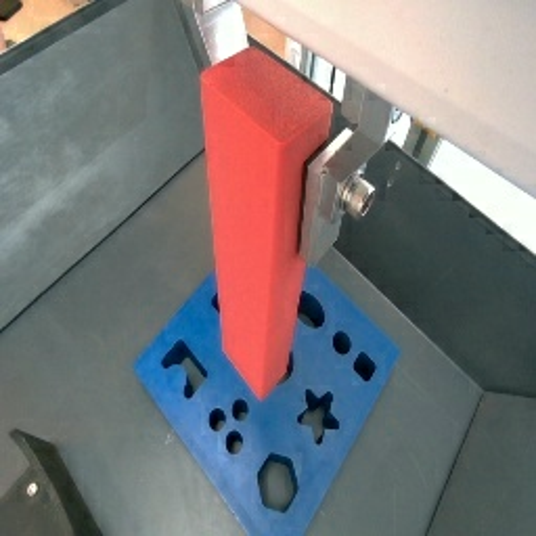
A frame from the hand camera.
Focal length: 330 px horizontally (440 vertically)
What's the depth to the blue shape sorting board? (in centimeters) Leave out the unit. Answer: 36.5
